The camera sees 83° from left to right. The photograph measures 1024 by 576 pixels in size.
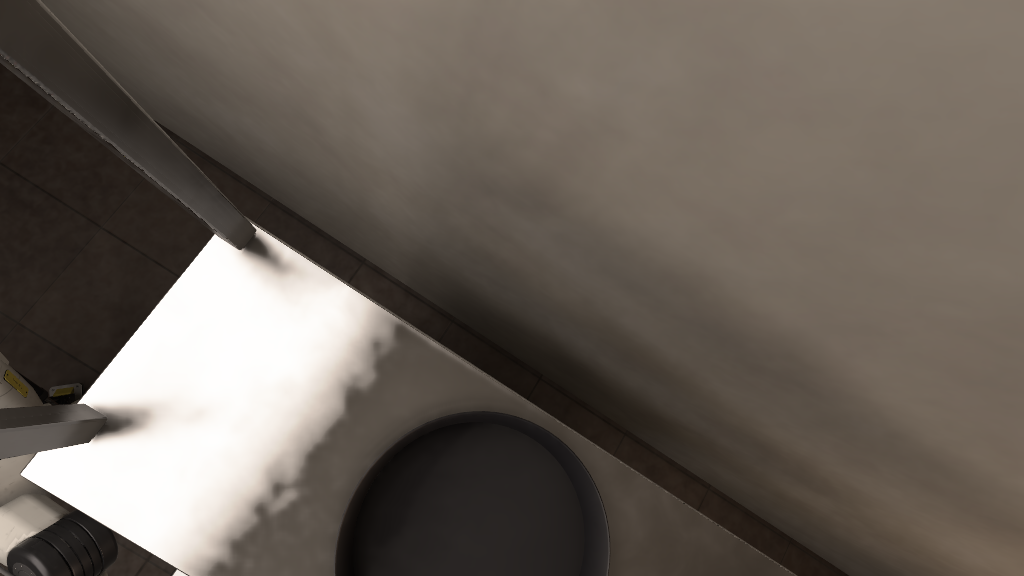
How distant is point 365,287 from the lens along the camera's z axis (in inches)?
95.22

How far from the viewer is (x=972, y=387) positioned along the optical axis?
68.4 centimetres

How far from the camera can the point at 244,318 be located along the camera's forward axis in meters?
0.623

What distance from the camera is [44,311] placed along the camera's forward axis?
7.165ft

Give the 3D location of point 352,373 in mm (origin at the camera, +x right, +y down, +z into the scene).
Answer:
(-175, 94, 635)

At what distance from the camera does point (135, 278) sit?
7.417ft

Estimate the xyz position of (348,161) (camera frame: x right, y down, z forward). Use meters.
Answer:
(-0.373, -0.289, 1.320)

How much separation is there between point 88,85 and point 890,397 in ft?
3.161

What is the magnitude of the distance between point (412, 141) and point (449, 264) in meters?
0.687

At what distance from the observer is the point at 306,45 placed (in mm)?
895

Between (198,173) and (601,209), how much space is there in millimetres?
521

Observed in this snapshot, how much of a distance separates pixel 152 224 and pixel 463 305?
51.56 inches

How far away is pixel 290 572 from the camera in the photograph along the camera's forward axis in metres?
0.592

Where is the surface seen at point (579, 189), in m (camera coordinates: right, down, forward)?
(0.094, -0.137, 0.805)

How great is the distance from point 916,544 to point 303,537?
1562 mm

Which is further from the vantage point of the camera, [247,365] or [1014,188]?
[247,365]

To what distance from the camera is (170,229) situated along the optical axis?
7.590ft

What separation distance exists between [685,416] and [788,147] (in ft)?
4.197

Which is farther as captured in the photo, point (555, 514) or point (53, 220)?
point (53, 220)

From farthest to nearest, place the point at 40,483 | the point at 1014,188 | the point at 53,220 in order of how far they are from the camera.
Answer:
1. the point at 53,220
2. the point at 40,483
3. the point at 1014,188

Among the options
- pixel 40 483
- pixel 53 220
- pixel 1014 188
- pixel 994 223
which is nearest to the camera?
pixel 1014 188

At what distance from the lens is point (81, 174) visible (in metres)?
2.285

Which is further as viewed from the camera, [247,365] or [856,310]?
[856,310]
